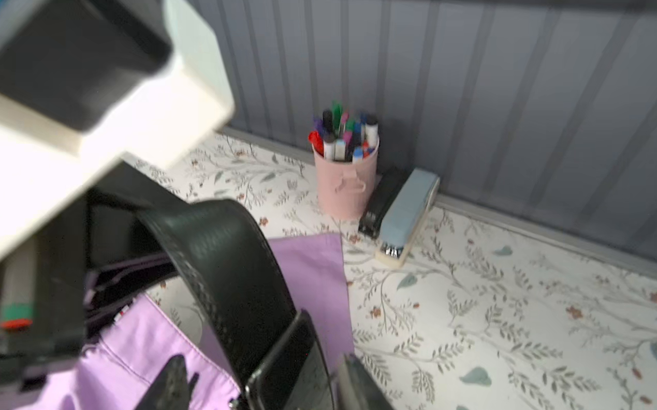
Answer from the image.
Question: Estimate how far from the lens the point at [354, 94] is. Use centimeters.
Answer: 55.3 cm

Question: Estimate how far from the lens the point at [274, 207] is. Use centimeters.
Answer: 58.2 cm

Question: Estimate how far from the lens the point at [302, 199] is. Use centimeters.
Answer: 59.1 cm

